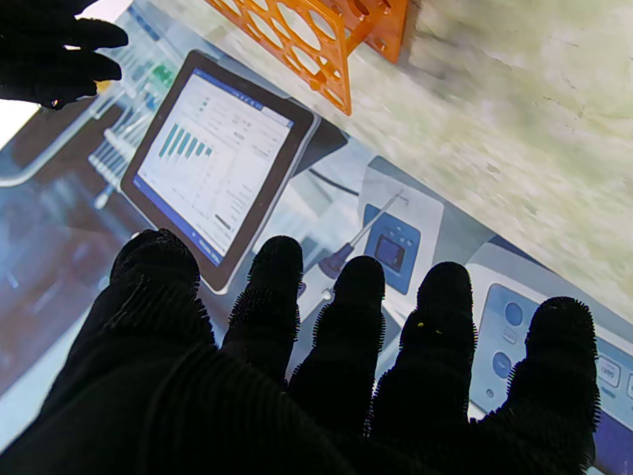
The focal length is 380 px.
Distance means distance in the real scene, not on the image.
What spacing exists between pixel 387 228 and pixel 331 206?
10.8 centimetres

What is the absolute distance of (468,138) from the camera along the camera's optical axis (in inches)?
10.90

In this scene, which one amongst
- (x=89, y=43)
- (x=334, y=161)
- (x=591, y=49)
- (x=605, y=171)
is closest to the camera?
(x=591, y=49)

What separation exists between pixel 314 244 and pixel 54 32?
0.47 meters

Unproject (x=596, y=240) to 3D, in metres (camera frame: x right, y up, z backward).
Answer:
(0.195, -0.002, -0.259)

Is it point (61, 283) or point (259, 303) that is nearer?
point (259, 303)

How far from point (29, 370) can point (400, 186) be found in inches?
31.52

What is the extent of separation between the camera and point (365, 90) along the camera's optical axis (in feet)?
1.12

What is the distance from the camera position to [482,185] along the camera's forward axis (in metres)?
0.33

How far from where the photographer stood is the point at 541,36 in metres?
0.16

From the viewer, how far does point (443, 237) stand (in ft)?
1.95

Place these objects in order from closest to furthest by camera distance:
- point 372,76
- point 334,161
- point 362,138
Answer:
point 372,76
point 362,138
point 334,161

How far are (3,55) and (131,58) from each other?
2.414ft

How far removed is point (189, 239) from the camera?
734 millimetres

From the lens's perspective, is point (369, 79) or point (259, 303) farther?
point (369, 79)

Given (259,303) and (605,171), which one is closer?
(259,303)

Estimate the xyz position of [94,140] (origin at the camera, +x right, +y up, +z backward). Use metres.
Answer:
(-0.516, 0.225, -0.869)

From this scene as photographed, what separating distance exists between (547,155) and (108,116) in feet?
3.09

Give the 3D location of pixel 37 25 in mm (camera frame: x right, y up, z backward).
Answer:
(-183, 139, -243)

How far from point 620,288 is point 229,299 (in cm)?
54.6

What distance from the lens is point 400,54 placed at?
0.812 ft

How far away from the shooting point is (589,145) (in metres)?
0.19

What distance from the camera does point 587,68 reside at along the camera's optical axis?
15.3cm
